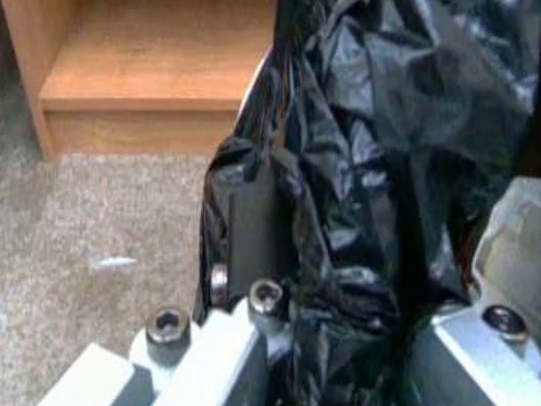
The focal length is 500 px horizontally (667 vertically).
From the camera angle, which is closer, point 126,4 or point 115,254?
point 115,254

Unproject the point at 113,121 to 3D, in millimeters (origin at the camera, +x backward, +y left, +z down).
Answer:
(-602, 190, -75)

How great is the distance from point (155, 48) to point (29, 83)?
157 millimetres

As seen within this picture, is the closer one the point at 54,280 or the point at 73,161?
the point at 54,280

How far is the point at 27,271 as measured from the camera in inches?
20.37

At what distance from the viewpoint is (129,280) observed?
0.515 meters

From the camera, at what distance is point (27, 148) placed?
0.627 metres

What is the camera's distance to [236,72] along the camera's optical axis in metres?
0.616

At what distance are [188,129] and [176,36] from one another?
112 millimetres

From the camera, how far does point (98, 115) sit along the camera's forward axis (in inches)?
23.54

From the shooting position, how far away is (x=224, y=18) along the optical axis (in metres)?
0.691

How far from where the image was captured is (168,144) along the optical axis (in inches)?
24.39

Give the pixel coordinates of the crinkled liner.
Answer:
[397, 62]

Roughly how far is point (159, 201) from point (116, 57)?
6.32 inches

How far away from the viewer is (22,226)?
0.554 metres

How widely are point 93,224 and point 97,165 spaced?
78mm

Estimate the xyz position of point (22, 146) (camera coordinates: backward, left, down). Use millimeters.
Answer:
(-629, 318, -54)
